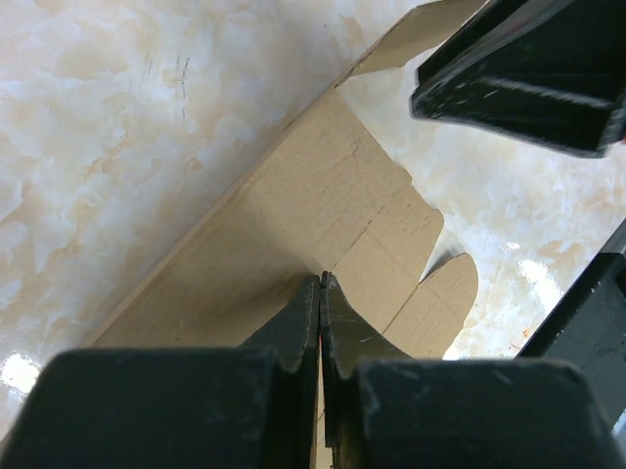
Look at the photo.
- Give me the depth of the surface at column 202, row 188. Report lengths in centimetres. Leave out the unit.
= 21.8
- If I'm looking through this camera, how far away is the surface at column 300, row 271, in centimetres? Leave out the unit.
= 14.8
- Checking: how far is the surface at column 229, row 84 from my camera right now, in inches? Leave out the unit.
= 8.7
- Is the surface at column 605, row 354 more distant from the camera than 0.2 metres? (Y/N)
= Y
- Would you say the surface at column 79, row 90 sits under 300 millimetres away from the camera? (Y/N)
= Y
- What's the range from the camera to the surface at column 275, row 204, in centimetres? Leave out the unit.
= 14.1
